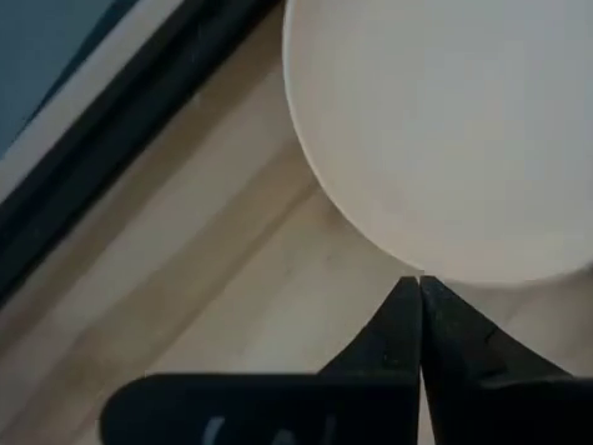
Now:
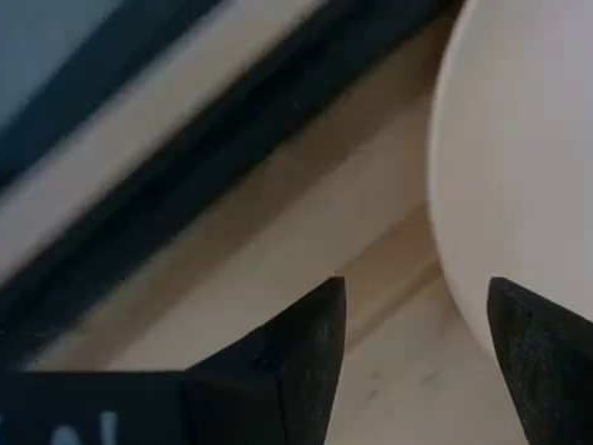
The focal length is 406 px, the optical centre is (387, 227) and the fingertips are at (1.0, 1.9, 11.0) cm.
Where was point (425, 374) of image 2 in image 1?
[325, 256]
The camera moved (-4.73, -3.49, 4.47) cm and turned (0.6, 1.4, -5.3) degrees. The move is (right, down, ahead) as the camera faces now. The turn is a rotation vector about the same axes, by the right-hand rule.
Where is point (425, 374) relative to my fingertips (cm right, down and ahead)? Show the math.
Same point in image 1: (325, 256)
Lens distortion: small
With the camera's turn undone = (325, 256) rotated by (-0.6, -1.4, 5.3) degrees = (312, 254)
Parallax in y = 254 - 374 = -120 px
Pixels from centre = 254 - 227 = 27 px
Depth = (focal length * move down - pixels from centre * move ahead) / parallax = (406 * (-3.49) - 27 * 4.47) / (-120) = (-1416.94 - 120.69) / (-120) = -1537.63 / (-120) = 12.8 cm
Right of the camera = (x - centre x) * depth / focal length = (425 - 387) * 12.8 / 406 = 1.2 cm
Down from the camera = (y - centre y) * depth / focal length = (374 - 227) * 12.8 / 406 = 4.6 cm
From the fingertips = (right, down, depth) - fingertips = (1.2, 4.6, 12.8) - (1.0, 1.9, 11.0) = (0.2, 2.7, 1.8) cm
Between the fingers? no
